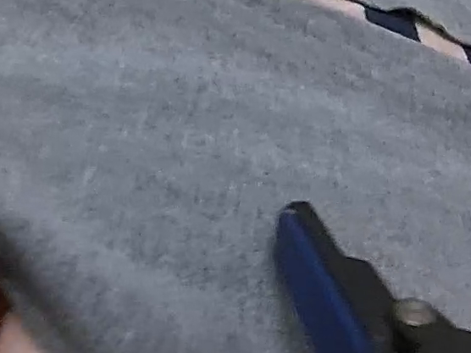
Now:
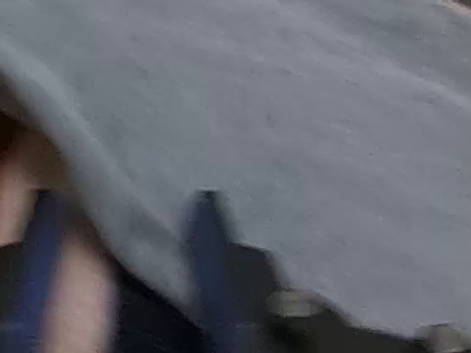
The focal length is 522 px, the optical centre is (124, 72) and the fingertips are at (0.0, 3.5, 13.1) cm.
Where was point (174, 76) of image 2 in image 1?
[211, 198]
